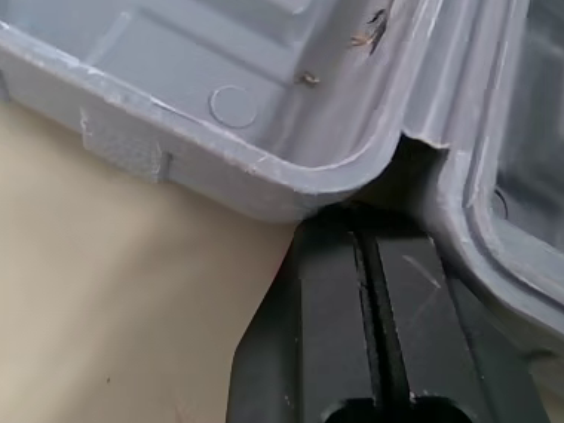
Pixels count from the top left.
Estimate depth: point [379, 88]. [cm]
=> around 8.5 centimeters
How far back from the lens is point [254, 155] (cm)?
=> around 7.3 centimeters
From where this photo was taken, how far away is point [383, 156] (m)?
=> around 0.077 meters
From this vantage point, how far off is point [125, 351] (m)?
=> around 0.089 meters
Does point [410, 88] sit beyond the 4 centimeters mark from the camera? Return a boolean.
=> true
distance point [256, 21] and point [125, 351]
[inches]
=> around 2.4 inches
